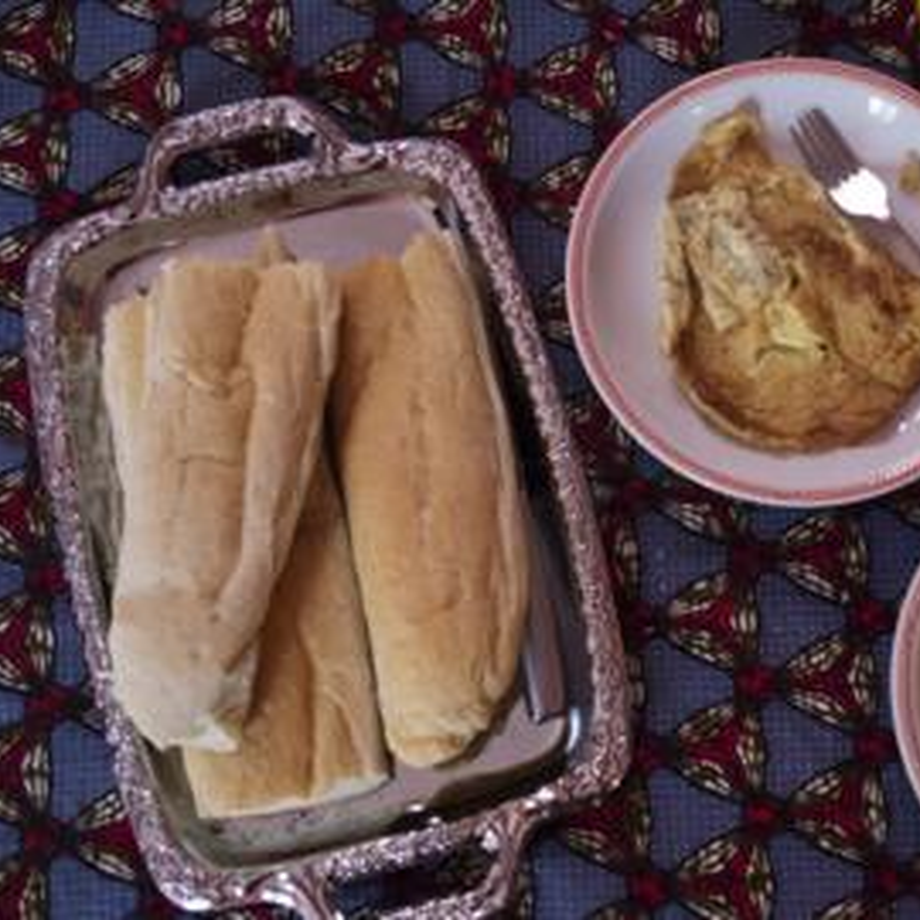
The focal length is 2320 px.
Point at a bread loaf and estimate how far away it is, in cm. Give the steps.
Location: (427, 499)
Edges: (414, 240), (448, 758)
Size in the image = √((448 - 414)² + (758 - 240)²) = 519 px
True size ≈ 24.8 cm
Depth = focal length × true size / size in the image = 2320 × 24.8 / 519 = 110.9 cm
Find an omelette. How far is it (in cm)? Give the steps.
Location: (785, 301)
Edges: (693, 148), (867, 437)
Size in the image = √((867 - 693)² + (437 - 148)²) = 337 px
True size ≈ 17.2 cm
Depth = focal length × true size / size in the image = 2320 × 17.2 / 337 = 118.4 cm
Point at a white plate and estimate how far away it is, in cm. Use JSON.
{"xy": [638, 291], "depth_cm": 118.6}
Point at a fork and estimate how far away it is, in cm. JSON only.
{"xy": [880, 219], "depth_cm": 119.2}
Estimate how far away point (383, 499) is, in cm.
110.5
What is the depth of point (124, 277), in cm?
119.1
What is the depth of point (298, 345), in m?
1.099
